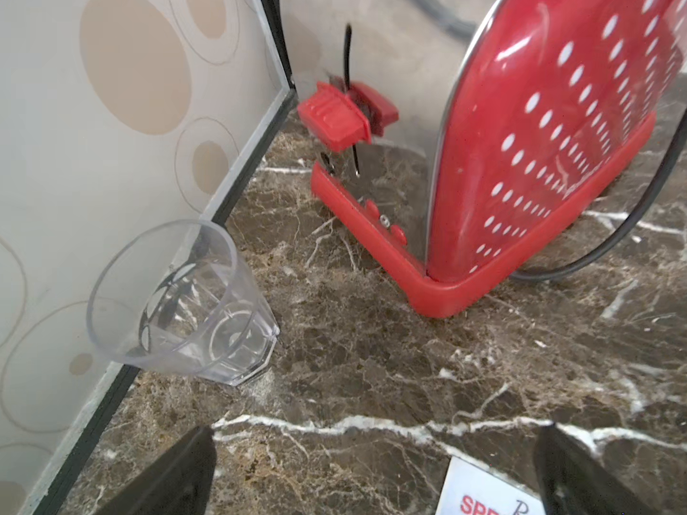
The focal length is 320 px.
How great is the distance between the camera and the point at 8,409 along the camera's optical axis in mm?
254

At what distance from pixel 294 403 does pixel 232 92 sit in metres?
0.36

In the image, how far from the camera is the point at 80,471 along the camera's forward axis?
23.4 cm

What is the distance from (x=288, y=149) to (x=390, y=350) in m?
0.24

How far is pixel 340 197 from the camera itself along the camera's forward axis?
0.26m

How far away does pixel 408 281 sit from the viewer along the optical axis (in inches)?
8.60

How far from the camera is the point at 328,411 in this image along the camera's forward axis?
0.718 ft

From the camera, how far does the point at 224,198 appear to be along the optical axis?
0.42 meters

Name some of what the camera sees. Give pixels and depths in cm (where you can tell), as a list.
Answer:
- red toaster (539, 140): 13.3 cm
- clear cup (188, 299)

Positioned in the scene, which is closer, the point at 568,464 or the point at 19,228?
the point at 568,464

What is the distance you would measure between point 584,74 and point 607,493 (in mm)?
135

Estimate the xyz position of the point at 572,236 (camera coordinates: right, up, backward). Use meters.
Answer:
(0.189, 0.016, -0.246)

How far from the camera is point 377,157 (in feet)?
0.58

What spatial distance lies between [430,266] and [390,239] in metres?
0.04

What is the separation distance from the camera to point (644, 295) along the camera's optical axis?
0.21 m

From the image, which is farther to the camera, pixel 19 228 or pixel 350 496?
pixel 19 228

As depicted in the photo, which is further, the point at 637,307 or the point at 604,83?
the point at 637,307

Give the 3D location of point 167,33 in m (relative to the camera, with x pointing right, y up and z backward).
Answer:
(-0.165, 0.199, -0.326)
